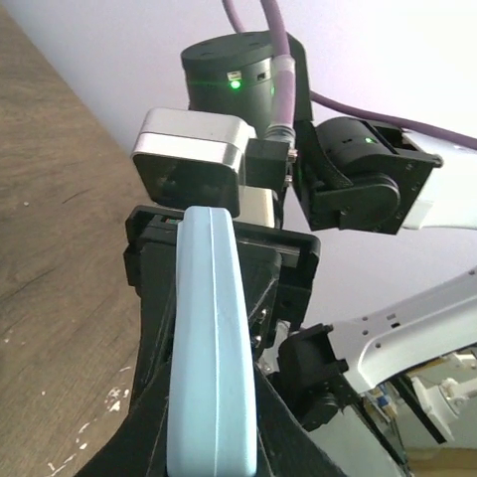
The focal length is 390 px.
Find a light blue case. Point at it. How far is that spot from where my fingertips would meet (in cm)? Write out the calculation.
Where the fingertips would meet: pixel (207, 383), depth ~ 9.5 cm
Light blue case: pixel (213, 441), depth ~ 5.6 cm
Ahead = object depth - fingertip depth = 5.6 - 9.5 = -3.9 cm
Right of the fingertips ~ 0.1 cm
Down from the fingertips ~ -0.6 cm
Total distance = sqrt(ahead**2 + right**2 + down**2) = sqrt((-3.9)**2 + 0.1**2 + (-0.6)**2) = 3.9 cm
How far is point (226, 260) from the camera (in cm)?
8.6
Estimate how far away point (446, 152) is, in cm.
26.1
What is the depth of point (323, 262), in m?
0.71
